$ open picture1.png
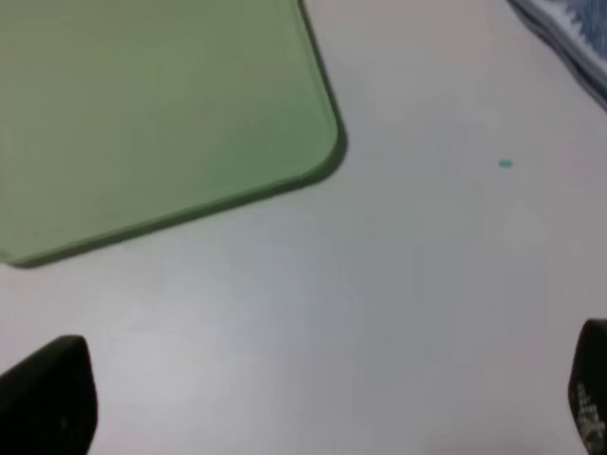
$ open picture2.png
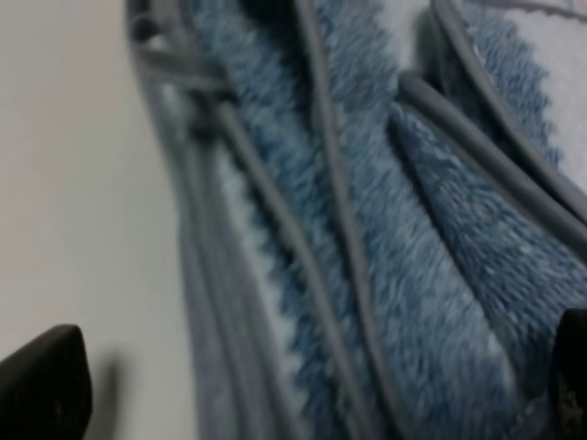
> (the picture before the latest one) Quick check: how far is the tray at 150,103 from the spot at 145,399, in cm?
The Euclidean distance from the tray at 150,103 to the spot at 145,399 measures 32.9 cm.
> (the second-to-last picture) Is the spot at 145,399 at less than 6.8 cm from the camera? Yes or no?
No
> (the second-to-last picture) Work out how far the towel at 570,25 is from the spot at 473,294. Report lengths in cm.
Measured in 3D, the distance from the towel at 570,25 to the spot at 473,294 is 19.4 cm.
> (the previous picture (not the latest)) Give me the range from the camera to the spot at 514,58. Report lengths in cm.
In camera coordinates, the spot at 514,58 has a depth of 40.2 cm.
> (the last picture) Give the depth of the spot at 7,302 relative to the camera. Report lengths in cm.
In camera coordinates, the spot at 7,302 has a depth of 13.5 cm.
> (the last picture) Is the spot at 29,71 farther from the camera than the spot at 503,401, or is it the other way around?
Ranking the spot at 29,71 and the spot at 503,401 by depth, the farther comes out as the spot at 29,71.
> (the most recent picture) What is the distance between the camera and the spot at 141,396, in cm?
The photo places the spot at 141,396 at a depth of 12.2 cm.
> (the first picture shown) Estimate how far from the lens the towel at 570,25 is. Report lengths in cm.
The towel at 570,25 is at a depth of 38.7 cm.
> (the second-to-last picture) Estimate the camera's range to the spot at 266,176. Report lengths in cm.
As far as I can tell, the spot at 266,176 is 38.5 cm from the camera.
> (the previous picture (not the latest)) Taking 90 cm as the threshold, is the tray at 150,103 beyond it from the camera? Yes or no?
No
